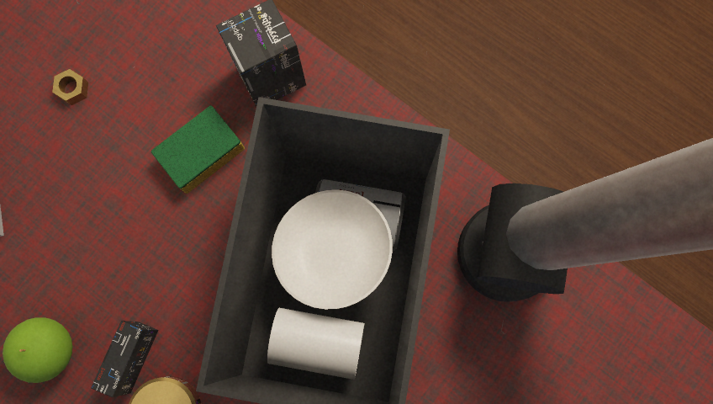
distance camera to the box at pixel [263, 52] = 84.7cm
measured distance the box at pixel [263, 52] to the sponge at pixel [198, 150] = 16.5cm
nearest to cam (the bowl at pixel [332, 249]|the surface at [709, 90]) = the bowl at pixel [332, 249]
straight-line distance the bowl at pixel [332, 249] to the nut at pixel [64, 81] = 44.1cm
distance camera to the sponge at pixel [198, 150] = 92.8cm
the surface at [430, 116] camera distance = 166.6cm
